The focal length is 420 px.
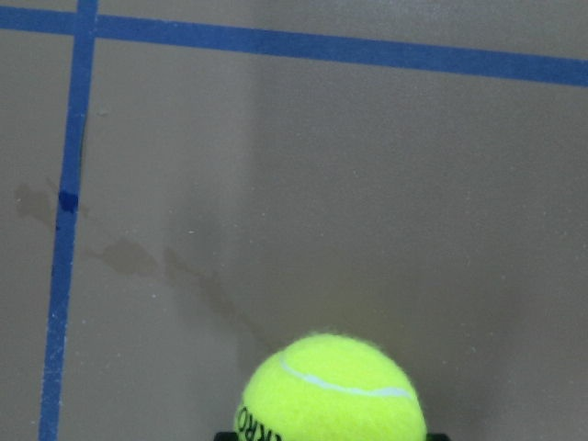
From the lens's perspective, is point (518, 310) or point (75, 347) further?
point (75, 347)

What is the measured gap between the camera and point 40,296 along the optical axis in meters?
0.20

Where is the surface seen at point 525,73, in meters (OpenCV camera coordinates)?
(0.092, -0.058, 0.168)

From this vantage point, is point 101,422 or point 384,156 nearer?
point 384,156

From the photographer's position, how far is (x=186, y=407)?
197mm

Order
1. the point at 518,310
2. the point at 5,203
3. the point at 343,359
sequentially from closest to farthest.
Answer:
1. the point at 343,359
2. the point at 518,310
3. the point at 5,203

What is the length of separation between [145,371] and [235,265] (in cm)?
6.8

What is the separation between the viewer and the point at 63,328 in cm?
20.3

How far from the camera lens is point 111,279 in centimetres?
19.7

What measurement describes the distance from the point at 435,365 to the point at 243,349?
0.08 metres

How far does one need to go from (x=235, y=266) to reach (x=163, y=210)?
42 millimetres

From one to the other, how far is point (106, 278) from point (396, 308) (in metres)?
0.13

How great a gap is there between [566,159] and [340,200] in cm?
9.1

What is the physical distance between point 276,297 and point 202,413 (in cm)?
6.6

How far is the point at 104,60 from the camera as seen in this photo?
7.45 inches

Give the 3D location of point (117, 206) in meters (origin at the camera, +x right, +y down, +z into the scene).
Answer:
(-0.081, -0.006, 0.194)

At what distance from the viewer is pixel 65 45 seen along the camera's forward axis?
19.1 centimetres

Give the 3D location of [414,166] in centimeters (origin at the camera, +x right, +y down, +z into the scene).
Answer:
(5.0, -2.2, 17.6)

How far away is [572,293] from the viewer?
0.567 ft

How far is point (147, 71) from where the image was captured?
18.7 centimetres

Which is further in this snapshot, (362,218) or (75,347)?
(75,347)

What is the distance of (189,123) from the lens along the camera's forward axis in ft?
0.61

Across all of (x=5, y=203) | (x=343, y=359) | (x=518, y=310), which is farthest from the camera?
(x=5, y=203)
